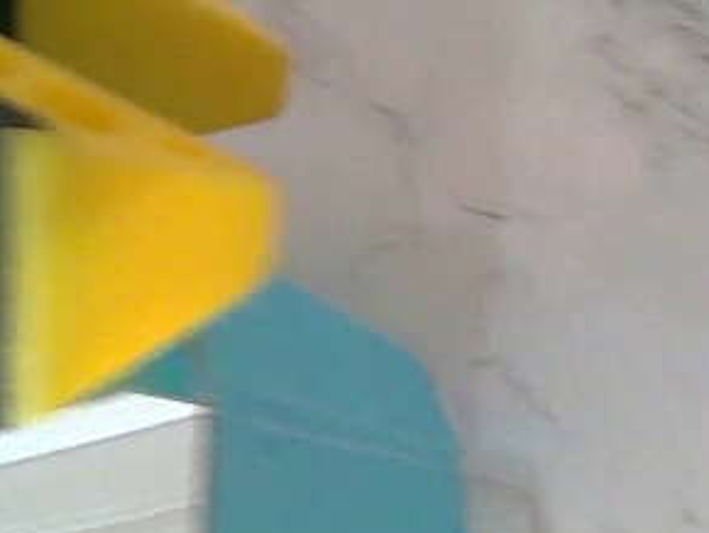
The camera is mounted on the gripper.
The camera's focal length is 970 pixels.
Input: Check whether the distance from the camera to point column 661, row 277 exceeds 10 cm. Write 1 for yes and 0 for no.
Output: 1
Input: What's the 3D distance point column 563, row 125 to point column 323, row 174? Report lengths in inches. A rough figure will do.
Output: approximately 3 in
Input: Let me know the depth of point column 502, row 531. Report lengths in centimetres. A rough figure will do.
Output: approximately 23 cm
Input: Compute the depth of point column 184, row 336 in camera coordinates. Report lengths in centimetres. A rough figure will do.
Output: approximately 13 cm
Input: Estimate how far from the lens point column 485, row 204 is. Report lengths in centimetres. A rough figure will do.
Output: approximately 26 cm
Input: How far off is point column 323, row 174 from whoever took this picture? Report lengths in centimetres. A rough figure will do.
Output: approximately 28 cm
